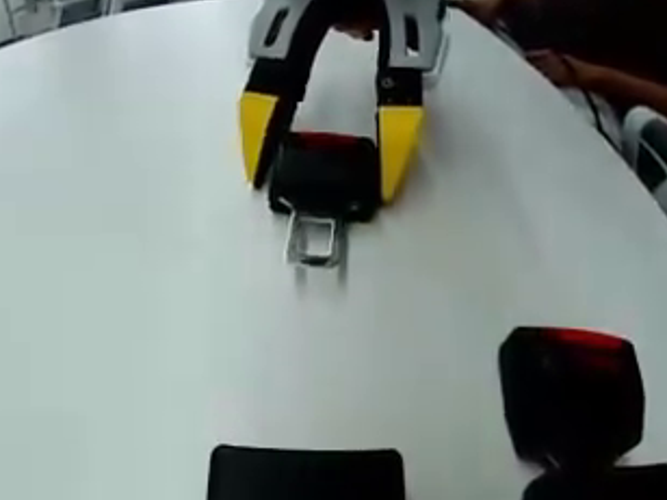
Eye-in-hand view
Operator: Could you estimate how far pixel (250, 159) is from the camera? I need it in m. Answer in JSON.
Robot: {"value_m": 0.223}
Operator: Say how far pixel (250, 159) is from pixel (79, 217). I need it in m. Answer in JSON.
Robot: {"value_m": 0.094}
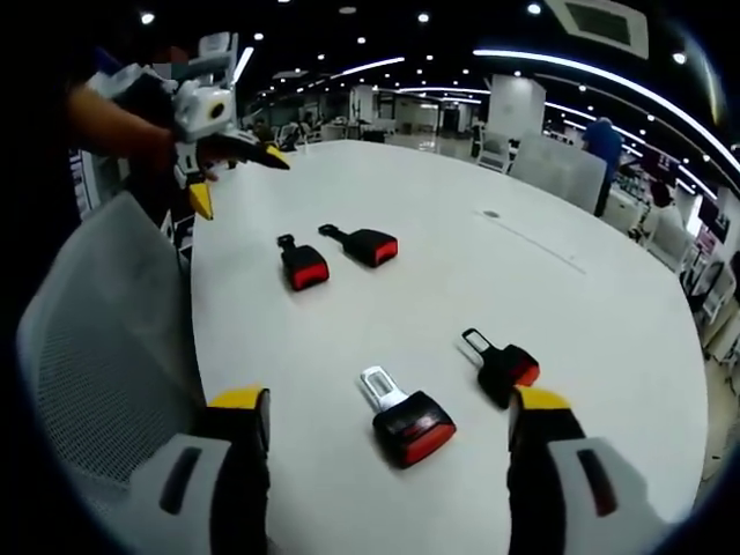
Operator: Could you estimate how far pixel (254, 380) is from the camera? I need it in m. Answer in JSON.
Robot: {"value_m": 0.190}
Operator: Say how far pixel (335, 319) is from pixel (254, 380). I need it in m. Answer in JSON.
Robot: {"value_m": 0.107}
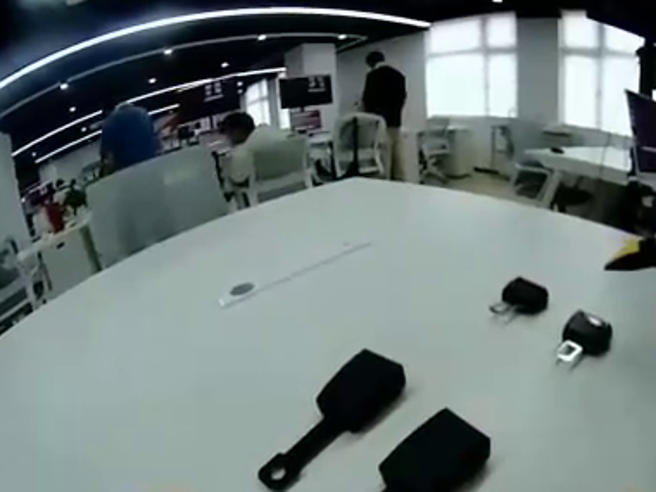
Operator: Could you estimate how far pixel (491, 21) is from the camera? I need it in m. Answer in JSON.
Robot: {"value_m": 3.853}
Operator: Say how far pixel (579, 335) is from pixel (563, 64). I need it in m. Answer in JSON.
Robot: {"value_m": 4.486}
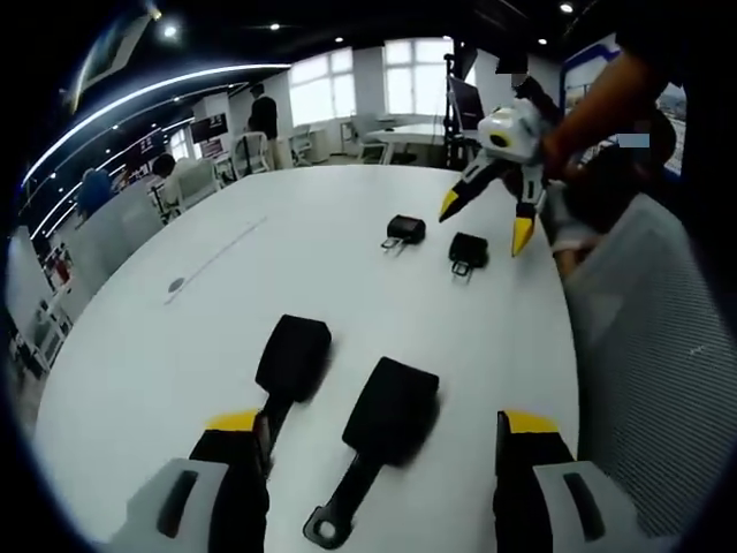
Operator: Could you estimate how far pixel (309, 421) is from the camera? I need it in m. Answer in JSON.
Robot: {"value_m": 0.167}
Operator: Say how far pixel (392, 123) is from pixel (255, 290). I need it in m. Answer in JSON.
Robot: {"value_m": 4.194}
